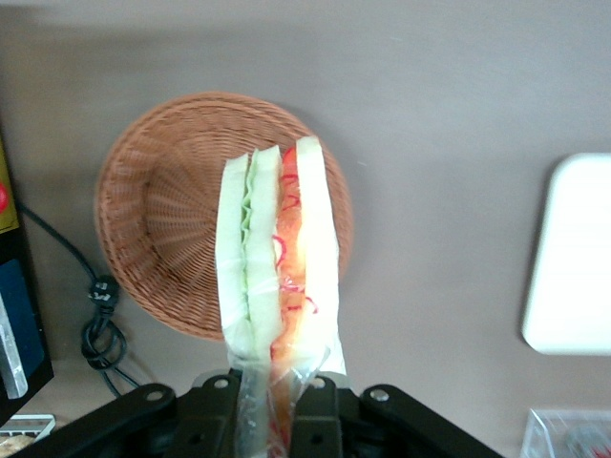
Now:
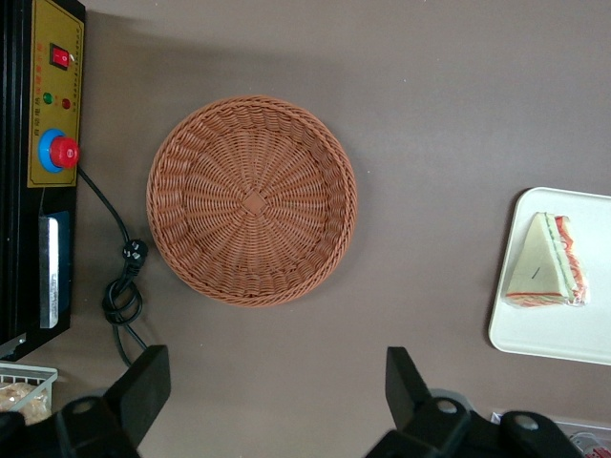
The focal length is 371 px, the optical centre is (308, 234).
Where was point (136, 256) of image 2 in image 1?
[106, 297]
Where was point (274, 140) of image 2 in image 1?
[240, 142]
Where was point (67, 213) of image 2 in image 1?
[15, 261]
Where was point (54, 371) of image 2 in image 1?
[51, 417]
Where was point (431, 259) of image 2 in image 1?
[450, 256]
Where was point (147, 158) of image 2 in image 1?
[95, 182]
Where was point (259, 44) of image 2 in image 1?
[200, 17]
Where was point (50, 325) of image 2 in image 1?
[19, 394]
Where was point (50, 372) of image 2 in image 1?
[47, 419]
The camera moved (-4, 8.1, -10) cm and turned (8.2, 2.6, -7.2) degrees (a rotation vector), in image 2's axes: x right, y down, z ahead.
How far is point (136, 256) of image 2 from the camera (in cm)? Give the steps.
In image 1: (106, 297)
Lens distortion: small
Corrected for the turn = (106, 297) rotated by (-8.2, -2.6, 7.2) degrees = (67, 327)
Parallax in y = 327 - 256 = 71 px
Pixels from centre = 327 - 234 = 93 px
Depth = (focal length · move down - pixels from centre · move ahead) / parallax = (371 · 8.1 - 93 · (-10)) / 71 = (3005.1 - (-930)) / 71 = 3935.1 / 71 = 55.4 cm
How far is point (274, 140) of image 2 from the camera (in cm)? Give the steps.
In image 1: (240, 142)
Lens distortion: small
Corrected for the turn = (240, 142) rotated by (-8.2, -2.6, 7.2) degrees = (233, 187)
Parallax in y = 187 - 140 = 47 px
Pixels from centre = 187 - 234 = -47 px
Depth = (focal length · move down - pixels from centre · move ahead) / parallax = (371 · 8.1 - (-47) · (-10)) / 47 = (3005.1 - 470) / 47 = 2535.1 / 47 = 53.9 cm
